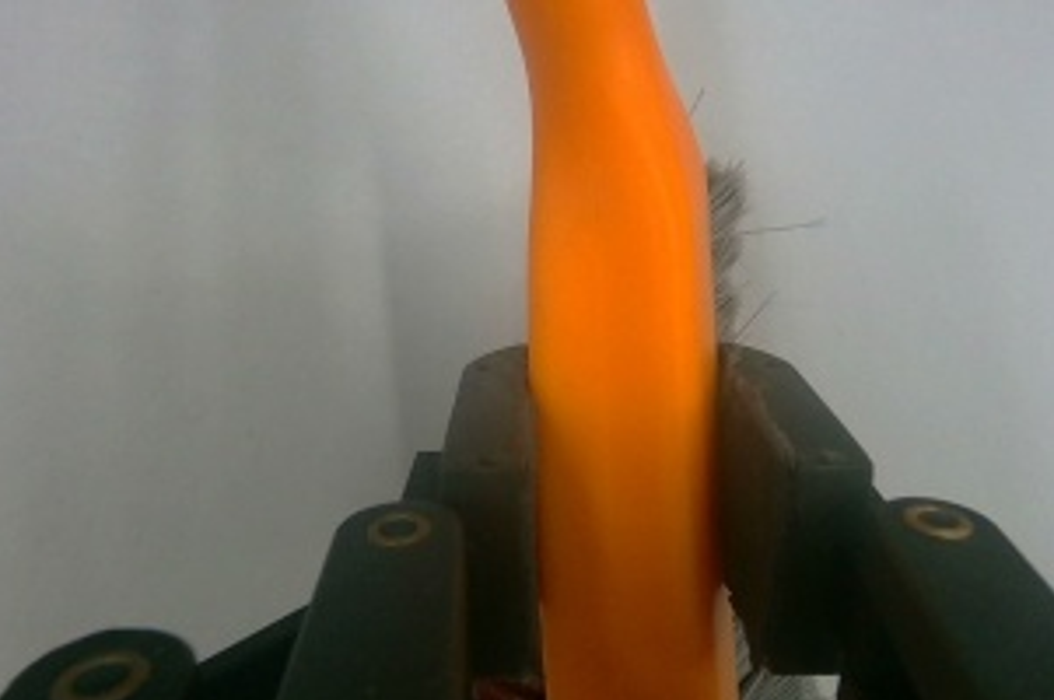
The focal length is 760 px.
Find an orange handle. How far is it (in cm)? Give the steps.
Location: (635, 621)
Endpoints: (540, 424), (711, 414)
Size in pixels = √((711 - 540)² + (424 - 414)²) = 171 px
Physical size ≈ 2.0 cm
Distance = focal length × physical size / size in pixels = 760 × 2.0 / 171 = 8.9 cm
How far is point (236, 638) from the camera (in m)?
0.132
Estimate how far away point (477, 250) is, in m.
0.158
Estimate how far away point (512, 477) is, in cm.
7.6
